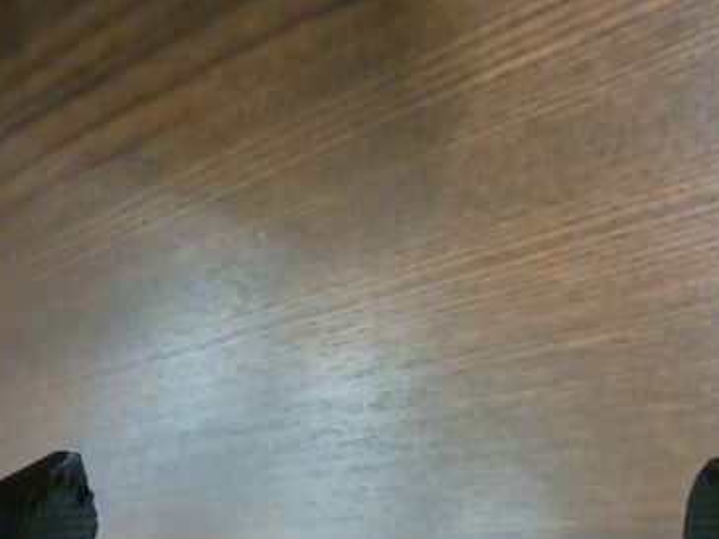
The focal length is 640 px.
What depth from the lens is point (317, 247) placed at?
7.26 inches

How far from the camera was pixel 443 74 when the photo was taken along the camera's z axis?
0.14 meters

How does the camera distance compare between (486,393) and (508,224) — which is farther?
(486,393)

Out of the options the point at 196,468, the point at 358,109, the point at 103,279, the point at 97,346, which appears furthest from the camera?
the point at 196,468

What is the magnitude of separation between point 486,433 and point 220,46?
139 millimetres

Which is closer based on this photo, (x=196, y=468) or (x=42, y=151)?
(x=42, y=151)

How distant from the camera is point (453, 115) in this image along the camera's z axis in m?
0.15

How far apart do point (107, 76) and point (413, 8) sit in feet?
0.29

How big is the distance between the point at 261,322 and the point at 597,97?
12.3cm

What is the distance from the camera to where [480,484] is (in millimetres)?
220

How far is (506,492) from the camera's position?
21.8cm

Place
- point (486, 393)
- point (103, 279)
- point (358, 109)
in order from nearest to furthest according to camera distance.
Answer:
1. point (358, 109)
2. point (486, 393)
3. point (103, 279)

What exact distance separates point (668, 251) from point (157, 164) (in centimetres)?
13.9

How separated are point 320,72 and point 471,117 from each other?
0.123 ft

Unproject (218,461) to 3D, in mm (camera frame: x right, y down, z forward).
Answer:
(-57, 77, 263)

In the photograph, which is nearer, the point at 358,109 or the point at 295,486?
the point at 358,109

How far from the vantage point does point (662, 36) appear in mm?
125

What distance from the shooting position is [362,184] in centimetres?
16.7

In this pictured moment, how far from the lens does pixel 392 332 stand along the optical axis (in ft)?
0.64

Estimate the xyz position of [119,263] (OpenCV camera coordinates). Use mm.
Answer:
(-79, -2, 215)

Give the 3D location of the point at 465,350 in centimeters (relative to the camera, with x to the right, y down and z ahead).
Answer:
(3.1, 2.4, 18.8)

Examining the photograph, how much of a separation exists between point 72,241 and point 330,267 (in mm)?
92

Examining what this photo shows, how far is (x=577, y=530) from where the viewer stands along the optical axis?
0.22 m
